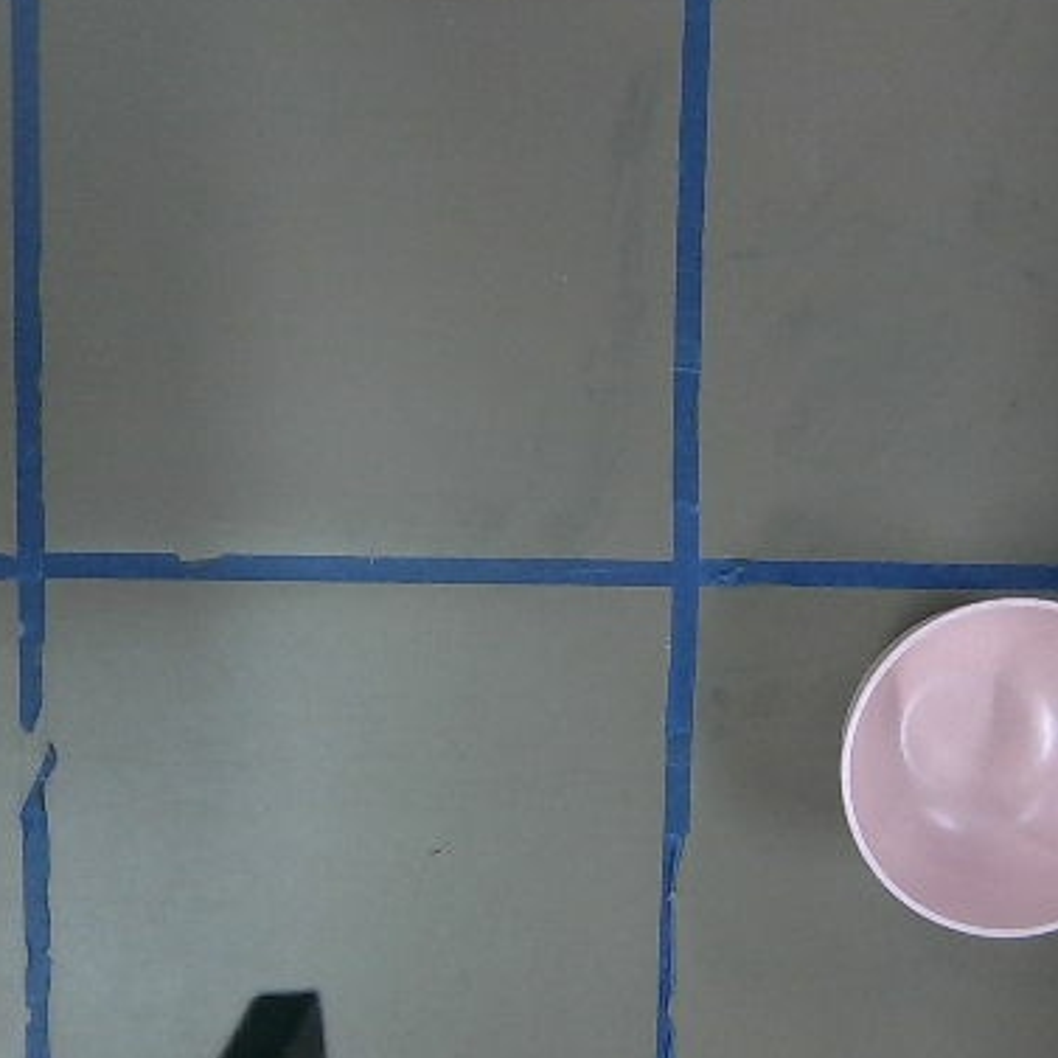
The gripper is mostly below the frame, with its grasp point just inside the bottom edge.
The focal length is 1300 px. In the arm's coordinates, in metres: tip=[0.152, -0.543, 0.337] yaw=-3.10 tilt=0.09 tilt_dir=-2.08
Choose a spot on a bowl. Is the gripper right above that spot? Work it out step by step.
Bowl: pixel (1014, 764)
Going straight down, the gripper lands at: (617, 673)
Error right in the picture ~ 0.152 m
Error up in the picture ~ -0.038 m
Picture right, in the arm's axes = (cos(yaw), sin(yaw)) = (cos(-3.10), sin(-3.10)) = (-0.999, -0.042)
Picture up, in the arm's axes = (-sin(yaw), cos(yaw)) = (0.042, -0.999)
Move = error right * picture right + error up * picture up = 0.152 * (-0.999, -0.042) + (-0.038) * (0.042, -0.999) = (-0.153, 0.032) m
Target = tip + move = (0.152, -0.543) + (-0.153, 0.032) = (-0.001, -0.511) m
Distance to move = sqrt((-0.153)**2 + 0.032**2) = 0.156 m
Lined up (within 0.02 m)? 0.156 >= 0.02, so no
